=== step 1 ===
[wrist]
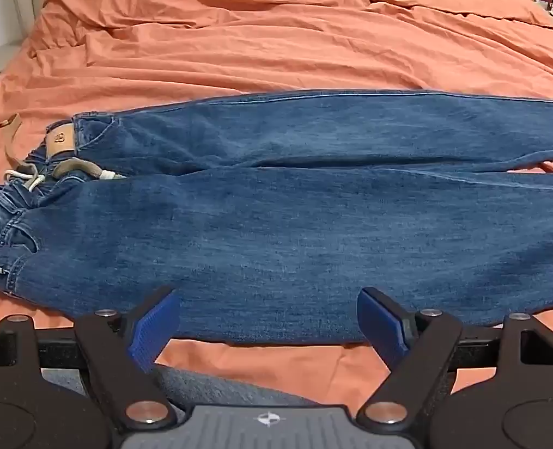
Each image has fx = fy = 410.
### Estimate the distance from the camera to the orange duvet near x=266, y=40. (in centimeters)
Somewhere near 78.4 cm.

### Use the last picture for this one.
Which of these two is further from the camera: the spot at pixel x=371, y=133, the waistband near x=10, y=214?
It's the spot at pixel x=371, y=133.

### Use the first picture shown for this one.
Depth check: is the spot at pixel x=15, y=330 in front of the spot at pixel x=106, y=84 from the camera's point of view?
Yes

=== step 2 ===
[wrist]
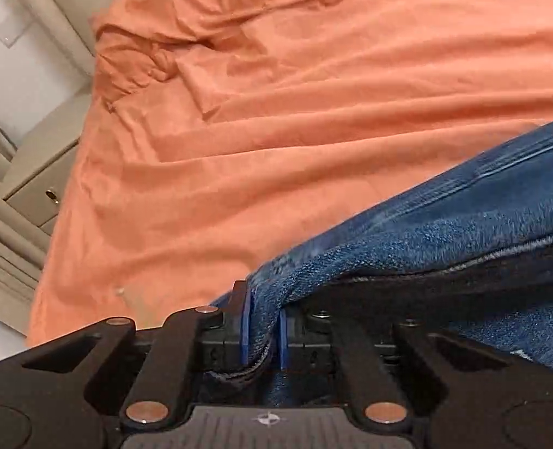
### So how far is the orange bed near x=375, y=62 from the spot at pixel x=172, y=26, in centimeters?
Looks like 44.5 cm.

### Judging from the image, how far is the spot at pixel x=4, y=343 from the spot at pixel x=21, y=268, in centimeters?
They're about 28.5 cm apart.

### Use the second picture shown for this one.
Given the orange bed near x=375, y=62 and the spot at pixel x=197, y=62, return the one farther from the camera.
That's the spot at pixel x=197, y=62.

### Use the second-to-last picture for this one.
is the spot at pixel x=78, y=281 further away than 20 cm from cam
Yes

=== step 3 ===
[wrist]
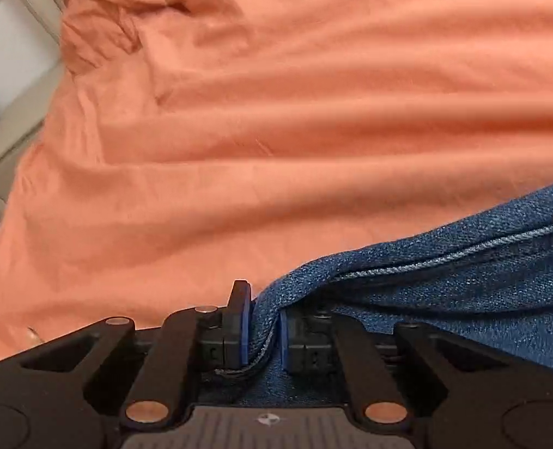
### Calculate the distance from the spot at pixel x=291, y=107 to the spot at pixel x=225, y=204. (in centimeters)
Estimated: 8.2 cm.

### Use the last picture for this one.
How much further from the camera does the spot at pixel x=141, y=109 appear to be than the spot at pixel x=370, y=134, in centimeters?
It's 16.2 cm deeper.

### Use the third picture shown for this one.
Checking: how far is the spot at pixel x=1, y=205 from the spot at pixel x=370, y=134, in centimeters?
The distance is about 114.7 cm.

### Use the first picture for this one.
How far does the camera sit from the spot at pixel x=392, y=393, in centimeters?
Somewhere near 6.6 cm.

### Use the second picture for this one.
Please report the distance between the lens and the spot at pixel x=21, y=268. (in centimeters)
Roughly 105.4 cm.

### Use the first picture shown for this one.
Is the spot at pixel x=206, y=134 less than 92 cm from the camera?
Yes

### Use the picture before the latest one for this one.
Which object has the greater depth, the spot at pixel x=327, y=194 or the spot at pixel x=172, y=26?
The spot at pixel x=172, y=26 is the more distant one.

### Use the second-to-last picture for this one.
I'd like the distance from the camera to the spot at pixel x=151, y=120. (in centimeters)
58.1 cm or so.

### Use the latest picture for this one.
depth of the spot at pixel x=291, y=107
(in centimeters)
The camera is 26.3 cm from the spot at pixel x=291, y=107.

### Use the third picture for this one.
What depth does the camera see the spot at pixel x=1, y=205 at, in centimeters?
That's 98.6 cm.

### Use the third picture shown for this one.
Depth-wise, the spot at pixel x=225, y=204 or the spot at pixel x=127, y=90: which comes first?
The nearer one is the spot at pixel x=225, y=204.

